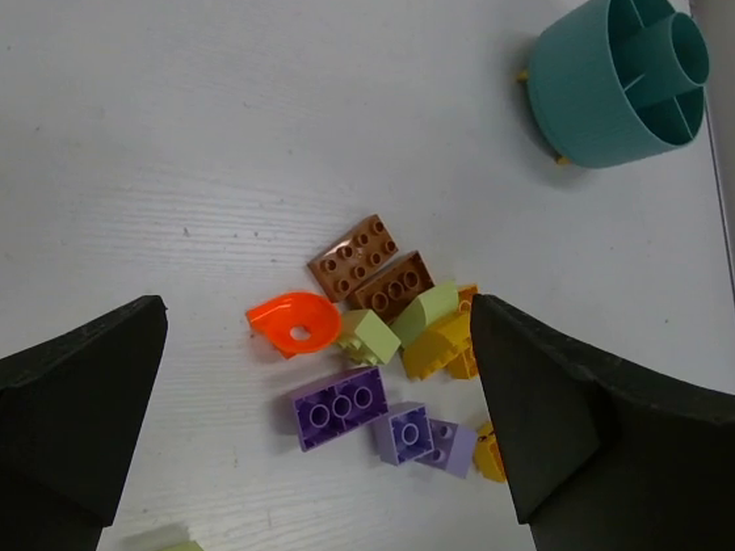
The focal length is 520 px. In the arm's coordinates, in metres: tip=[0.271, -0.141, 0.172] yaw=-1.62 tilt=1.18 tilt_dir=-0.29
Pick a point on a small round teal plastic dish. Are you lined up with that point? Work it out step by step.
Small round teal plastic dish: at (621, 66)
Where the gripper would land if lowered vertically: (178, 336)
Offset right in the picture ≈ 0.329 m
Offset up in the picture ≈ 0.225 m
Picture right, in the arm's axes = (cos(yaw), sin(yaw)) = (cos(-1.62), sin(-1.62)) = (-0.049, -0.999)
Picture up, in the arm's axes = (-sin(yaw), cos(yaw)) = (0.999, -0.049)
Move = offset right · picture right + offset up · picture up = 0.329 · (-0.049, -0.999) + 0.225 · (0.999, -0.049) = (0.209, -0.340) m
New position = tip + move = (0.271, -0.141) + (0.209, -0.340) = (0.480, -0.481) m
Length of the move = √(0.209² + (-0.340)²) = 0.399 m
Lined up (within 0.02 m)? 0.399 ≥ 0.02, so no
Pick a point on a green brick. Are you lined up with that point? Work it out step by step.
Green brick: at (366, 340)
Where the gripper would land if lowered vertically: (178, 336)
Offset right in the picture ≈ 0.106 m
Offset up in the picture ≈ -0.002 m
Picture right, in the arm's axes = (cos(yaw), sin(yaw)) = (cos(-1.62), sin(-1.62)) = (-0.049, -0.999)
Picture up, in the arm's axes = (-sin(yaw), cos(yaw)) = (0.999, -0.049)
Move = offset right · picture right + offset up · picture up = 0.106 · (-0.049, -0.999) + (-0.002) · (0.999, -0.049) = (-0.007, -0.106) m
New position = tip + move = (0.271, -0.141) + (-0.007, -0.106) = (0.264, -0.247) m
Length of the move = √((-0.007)² + (-0.106)²) = 0.106 m
Lined up (within 0.02 m)? 0.106 ≥ 0.02, so no
